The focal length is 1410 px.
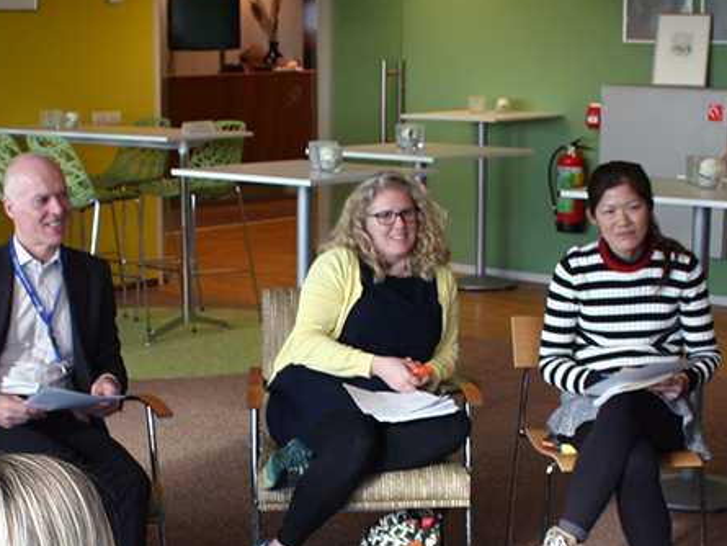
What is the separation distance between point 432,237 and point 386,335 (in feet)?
1.01

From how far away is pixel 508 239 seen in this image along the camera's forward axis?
897 cm

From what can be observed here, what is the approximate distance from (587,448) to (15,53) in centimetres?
512

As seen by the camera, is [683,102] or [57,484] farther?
[683,102]

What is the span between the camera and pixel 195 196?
746 cm

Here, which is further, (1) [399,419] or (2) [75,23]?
(2) [75,23]

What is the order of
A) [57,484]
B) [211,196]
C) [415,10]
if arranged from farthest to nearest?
[415,10] > [211,196] > [57,484]

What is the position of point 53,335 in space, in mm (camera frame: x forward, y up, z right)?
(3815, -172, -848)

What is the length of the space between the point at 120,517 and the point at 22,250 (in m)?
0.79

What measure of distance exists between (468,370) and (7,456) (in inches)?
193

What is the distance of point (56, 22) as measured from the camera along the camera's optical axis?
807 centimetres

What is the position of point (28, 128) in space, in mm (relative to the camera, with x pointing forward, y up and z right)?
(7774, 808, -1876)

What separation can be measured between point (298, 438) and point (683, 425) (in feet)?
3.52

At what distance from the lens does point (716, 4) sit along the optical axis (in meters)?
8.02

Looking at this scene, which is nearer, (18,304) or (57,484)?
(57,484)

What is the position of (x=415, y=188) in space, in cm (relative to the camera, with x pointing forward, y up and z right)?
(401, 24, 14)

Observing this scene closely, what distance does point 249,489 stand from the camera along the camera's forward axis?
480cm

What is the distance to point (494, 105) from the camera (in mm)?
8893

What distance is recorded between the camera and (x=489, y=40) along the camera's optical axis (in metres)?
8.91

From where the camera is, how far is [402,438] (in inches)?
147

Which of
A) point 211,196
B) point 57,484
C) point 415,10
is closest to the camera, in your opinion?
point 57,484

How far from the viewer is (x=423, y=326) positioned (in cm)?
397

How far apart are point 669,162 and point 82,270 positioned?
16.5ft
